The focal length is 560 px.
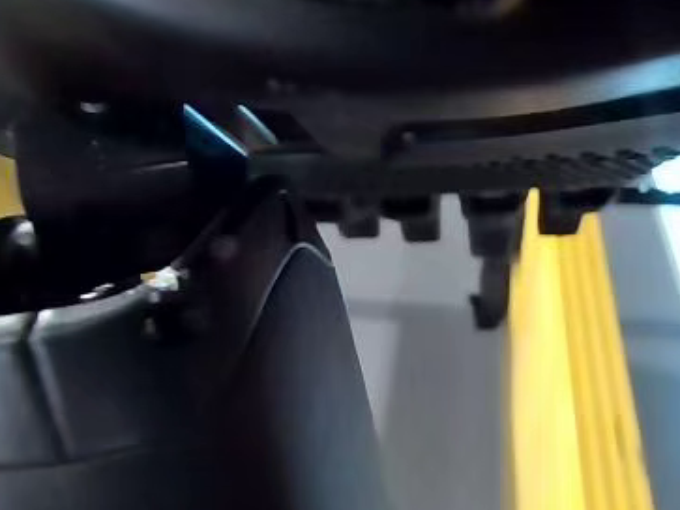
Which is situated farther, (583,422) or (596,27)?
(583,422)

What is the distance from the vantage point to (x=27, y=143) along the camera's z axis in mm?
72

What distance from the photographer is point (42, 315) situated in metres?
0.059

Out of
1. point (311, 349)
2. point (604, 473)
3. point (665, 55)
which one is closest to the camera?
point (665, 55)

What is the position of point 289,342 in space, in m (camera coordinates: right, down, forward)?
(-0.006, 0.011, 0.072)

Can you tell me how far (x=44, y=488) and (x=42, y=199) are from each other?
34mm

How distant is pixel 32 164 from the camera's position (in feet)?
0.240

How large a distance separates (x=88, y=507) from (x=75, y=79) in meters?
0.046

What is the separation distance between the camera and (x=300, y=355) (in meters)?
0.075

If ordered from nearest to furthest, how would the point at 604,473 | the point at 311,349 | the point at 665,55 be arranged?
the point at 665,55
the point at 311,349
the point at 604,473

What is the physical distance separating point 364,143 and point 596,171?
0.033 metres

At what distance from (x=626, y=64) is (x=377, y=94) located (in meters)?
0.026

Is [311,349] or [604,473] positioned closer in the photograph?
[311,349]

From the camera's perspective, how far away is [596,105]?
0.201 feet

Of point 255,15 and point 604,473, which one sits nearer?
point 255,15

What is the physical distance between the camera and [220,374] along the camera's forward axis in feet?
0.204

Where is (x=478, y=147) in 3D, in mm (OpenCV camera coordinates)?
(17, -13, 69)

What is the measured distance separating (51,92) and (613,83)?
0.061m

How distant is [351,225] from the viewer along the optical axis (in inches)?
4.19

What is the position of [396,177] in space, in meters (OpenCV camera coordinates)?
(0.008, -0.011, 0.082)

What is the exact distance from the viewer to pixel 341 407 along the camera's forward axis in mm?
84

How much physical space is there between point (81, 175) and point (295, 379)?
36 mm

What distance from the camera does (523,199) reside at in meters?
0.093
